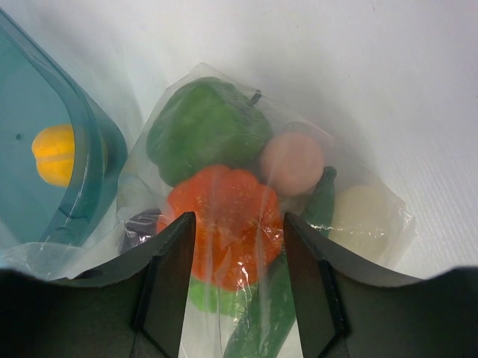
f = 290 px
With a forward move of 4.4 inches, do the fingertips end up short of where they'd be level with the green pepper at (208, 124)? Answer yes or no. No.
so is the bag at (219, 153) more than 1 inch from the fingertips in a straight line or what? Answer yes or no. Yes.
Is the green pepper at (208, 124) off the gripper's direction of travel by a distance greater than 0.4 inches? Answer yes or no. Yes.
